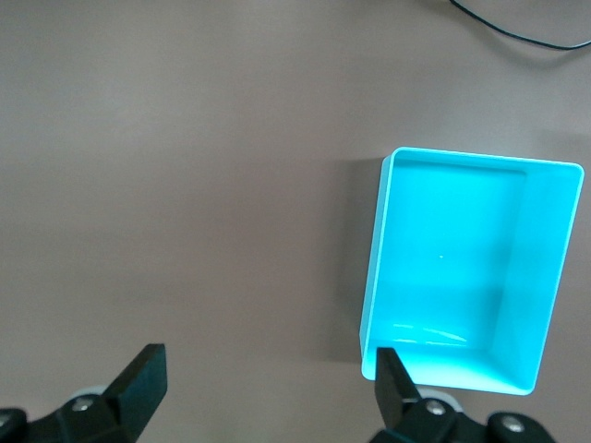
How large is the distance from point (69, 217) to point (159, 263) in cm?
16.2

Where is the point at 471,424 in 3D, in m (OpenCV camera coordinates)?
(0.051, 0.059, 0.104)

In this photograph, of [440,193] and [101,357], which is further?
[101,357]

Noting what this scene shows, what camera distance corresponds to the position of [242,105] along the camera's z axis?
535 mm

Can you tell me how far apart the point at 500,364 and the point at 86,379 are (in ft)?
2.287

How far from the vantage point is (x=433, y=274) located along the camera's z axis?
22.48 inches

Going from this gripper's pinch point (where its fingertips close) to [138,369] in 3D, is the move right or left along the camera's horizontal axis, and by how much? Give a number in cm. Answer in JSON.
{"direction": "left", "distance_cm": 4.6}

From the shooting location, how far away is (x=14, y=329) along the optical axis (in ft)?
2.004

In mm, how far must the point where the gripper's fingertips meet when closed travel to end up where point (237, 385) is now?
511

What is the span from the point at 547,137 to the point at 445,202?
0.574ft

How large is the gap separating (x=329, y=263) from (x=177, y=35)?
412 mm

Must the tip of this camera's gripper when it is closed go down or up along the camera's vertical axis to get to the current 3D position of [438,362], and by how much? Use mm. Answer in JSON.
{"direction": "down", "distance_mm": 156}

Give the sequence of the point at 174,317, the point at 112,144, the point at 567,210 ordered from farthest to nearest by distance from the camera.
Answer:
the point at 174,317
the point at 112,144
the point at 567,210

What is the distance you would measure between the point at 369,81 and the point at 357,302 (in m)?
0.342

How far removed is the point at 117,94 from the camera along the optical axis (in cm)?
53.8

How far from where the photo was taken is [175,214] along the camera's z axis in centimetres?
56.7

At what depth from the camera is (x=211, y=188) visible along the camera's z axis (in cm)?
55.8

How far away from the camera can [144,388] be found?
5.07 inches

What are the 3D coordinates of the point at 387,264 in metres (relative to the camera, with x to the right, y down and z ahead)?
(0.143, 0.066, 0.571)

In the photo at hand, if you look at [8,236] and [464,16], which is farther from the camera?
[8,236]

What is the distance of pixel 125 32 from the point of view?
1.714 ft

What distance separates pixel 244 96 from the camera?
20.96 inches

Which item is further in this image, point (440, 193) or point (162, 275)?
point (162, 275)

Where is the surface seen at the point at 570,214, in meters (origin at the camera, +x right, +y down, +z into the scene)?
(0.351, -0.011, 0.456)

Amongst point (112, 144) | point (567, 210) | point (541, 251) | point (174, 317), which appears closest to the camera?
point (567, 210)

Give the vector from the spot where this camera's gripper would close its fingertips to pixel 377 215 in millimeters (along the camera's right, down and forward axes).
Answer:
(127, -71, 358)

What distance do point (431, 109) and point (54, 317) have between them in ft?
2.298
